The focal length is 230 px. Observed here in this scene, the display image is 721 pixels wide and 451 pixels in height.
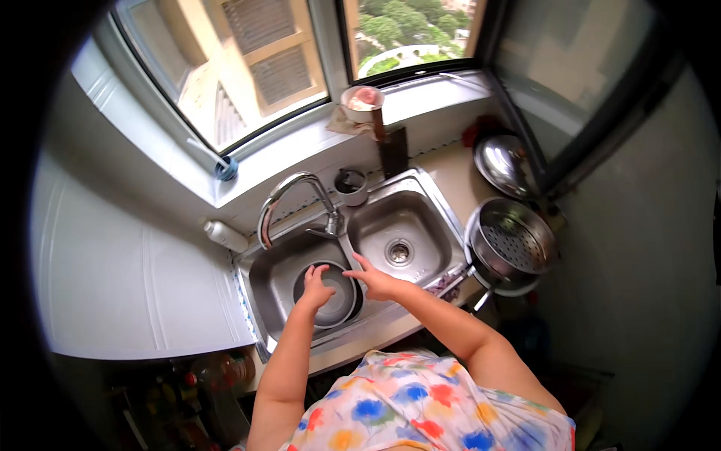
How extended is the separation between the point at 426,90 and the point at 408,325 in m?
0.764

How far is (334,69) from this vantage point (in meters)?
0.493

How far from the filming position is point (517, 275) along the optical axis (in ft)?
1.831

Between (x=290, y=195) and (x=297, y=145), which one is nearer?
(x=297, y=145)

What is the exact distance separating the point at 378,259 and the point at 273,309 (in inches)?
18.91

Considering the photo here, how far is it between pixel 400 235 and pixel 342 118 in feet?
1.582

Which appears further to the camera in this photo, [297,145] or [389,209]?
[389,209]

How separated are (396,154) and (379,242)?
33.6cm

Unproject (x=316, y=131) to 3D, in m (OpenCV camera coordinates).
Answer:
(-0.192, -0.300, 0.615)

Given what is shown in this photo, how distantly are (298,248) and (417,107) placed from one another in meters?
0.683

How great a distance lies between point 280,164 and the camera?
58.9 cm

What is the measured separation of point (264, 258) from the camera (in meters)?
0.902

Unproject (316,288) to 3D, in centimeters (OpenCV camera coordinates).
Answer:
(-15.0, 12.9, 51.2)

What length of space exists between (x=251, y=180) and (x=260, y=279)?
1.527 ft

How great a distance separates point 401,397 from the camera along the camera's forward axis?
0.859 feet

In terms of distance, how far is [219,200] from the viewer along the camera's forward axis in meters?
0.563

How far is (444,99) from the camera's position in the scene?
64.5 cm

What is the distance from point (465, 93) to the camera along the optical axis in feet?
2.145

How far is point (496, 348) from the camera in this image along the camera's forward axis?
32.2cm

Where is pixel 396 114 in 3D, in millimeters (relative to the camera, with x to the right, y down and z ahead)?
(45, -357, 631)
